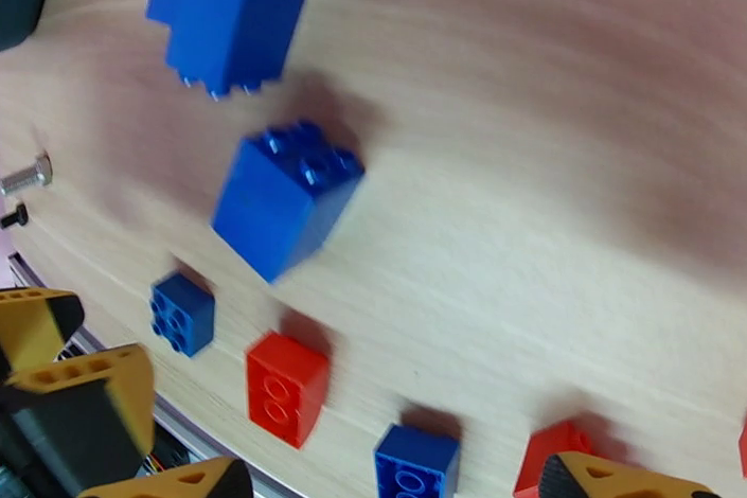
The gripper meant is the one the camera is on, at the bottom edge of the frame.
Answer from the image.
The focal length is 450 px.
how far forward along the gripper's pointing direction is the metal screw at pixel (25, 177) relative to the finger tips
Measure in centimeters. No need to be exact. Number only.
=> 19
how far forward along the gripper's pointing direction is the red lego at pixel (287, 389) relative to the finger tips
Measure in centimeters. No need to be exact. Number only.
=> 8
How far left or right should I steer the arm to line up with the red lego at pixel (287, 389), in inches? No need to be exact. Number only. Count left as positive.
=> 2
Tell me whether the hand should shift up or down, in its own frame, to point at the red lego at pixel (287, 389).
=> down
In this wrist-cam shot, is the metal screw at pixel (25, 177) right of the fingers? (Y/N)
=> N
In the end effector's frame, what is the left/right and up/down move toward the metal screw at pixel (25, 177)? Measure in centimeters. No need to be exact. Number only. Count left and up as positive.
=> 28, 3
